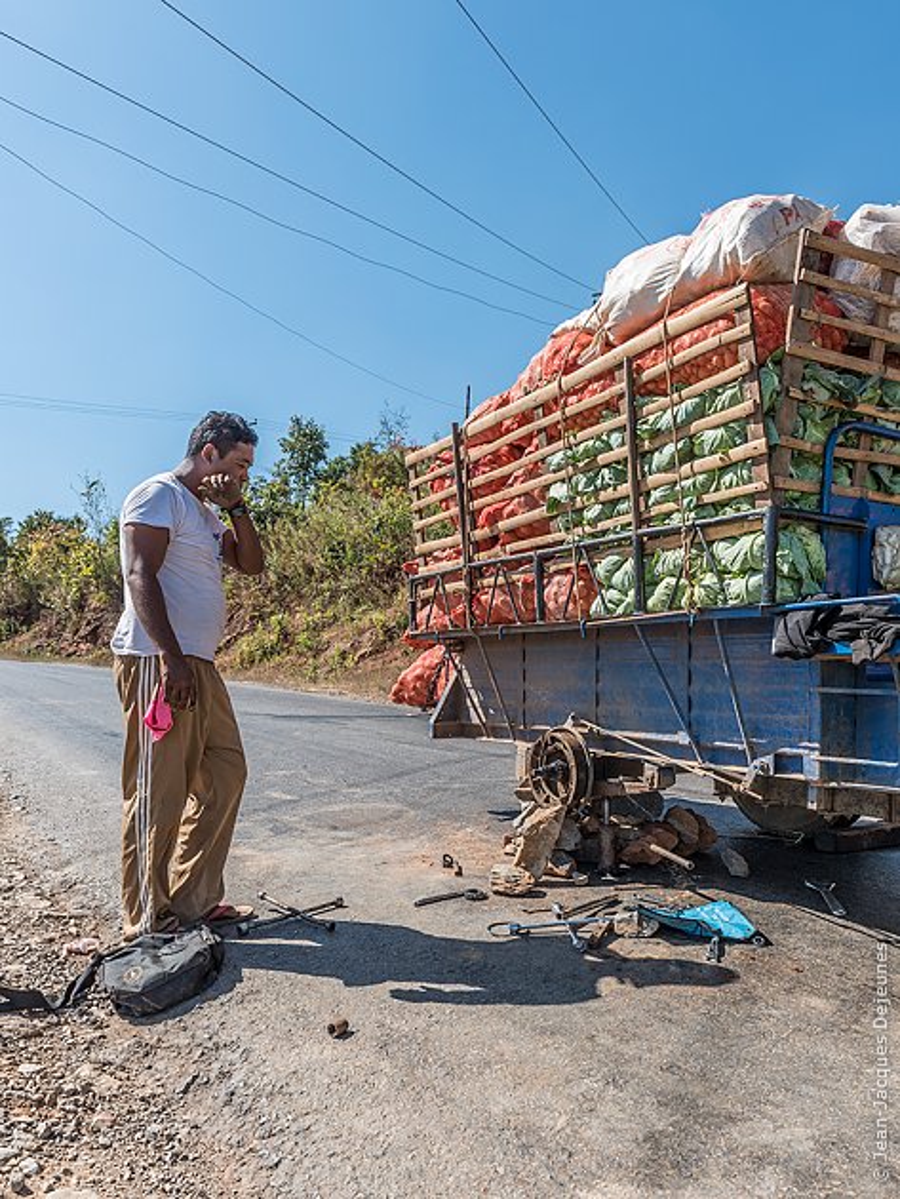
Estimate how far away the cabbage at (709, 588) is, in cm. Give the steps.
Endpoints: (689, 594), (726, 594)
True span ≈ 16.9 cm
Span in the image = 726 − 689 = 37 px
Focal length ≈ 960 px
Distance from the camera = focal length × true span / span in the image = 960 × 16.9 / 37 = 438.5 cm
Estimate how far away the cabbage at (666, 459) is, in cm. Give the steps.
Endpoints: (645, 471), (691, 450)
True span ≈ 24.3 cm
Span in the image = √((691 − 645)² + (471 − 450)²) = 51 px
Distance from the camera = focal length × true span / span in the image = 960 × 24.3 / 51 = 457.4 cm
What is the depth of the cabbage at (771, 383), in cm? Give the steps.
Endpoints: (769, 361), (772, 411)
True span ≈ 21.6 cm
Span in the image = √((772 − 769)² + (411 − 361)²) = 50 px
Distance from the camera = focal length × true span / span in the image = 960 × 21.6 / 50 = 414.7 cm
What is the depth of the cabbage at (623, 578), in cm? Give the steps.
Endpoints: (632, 558), (616, 591)
True span ≈ 18.8 cm
Span in the image = √((632 − 616)² + (591 − 558)²) = 37 px
Distance from the camera = focal length × true span / span in the image = 960 × 18.8 / 37 = 487.8 cm
